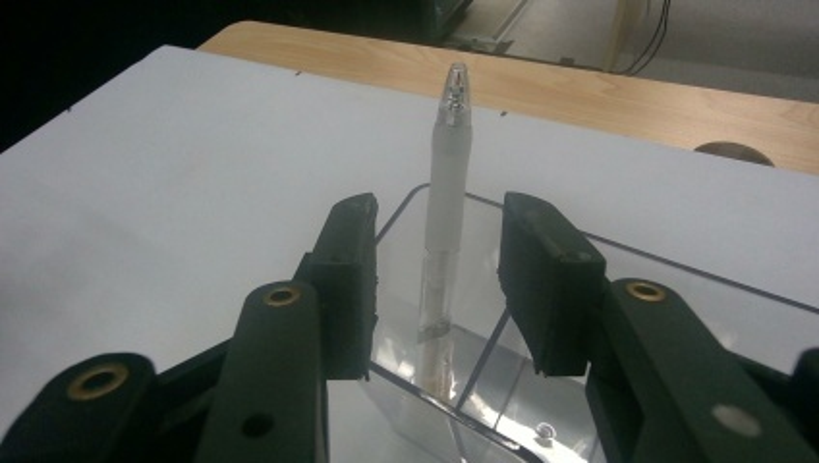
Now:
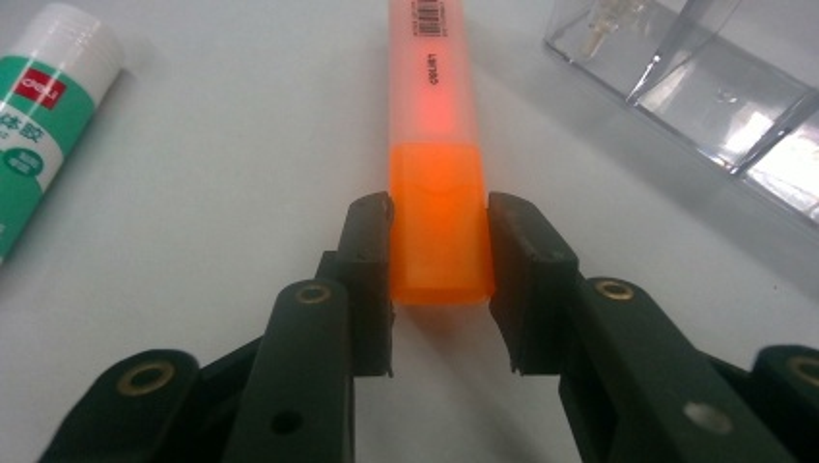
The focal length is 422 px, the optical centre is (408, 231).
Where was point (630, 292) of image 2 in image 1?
on the gripper
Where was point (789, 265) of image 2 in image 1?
out of view
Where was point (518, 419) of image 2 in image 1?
out of view
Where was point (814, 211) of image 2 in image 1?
out of view
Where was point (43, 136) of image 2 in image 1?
out of view
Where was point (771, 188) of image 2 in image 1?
out of view
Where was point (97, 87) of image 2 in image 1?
out of view
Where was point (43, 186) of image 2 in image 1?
out of view
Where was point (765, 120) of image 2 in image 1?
[581, 451]
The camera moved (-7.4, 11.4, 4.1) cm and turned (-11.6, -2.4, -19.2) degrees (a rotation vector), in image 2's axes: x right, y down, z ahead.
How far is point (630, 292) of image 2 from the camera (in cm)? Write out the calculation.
In image 1: it moves with the camera, so can't triangulate
Depth ≈ 7.2 cm
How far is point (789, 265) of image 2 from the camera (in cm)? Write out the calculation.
In image 1: out of view, so can't triangulate
Depth ≈ 12.2 cm
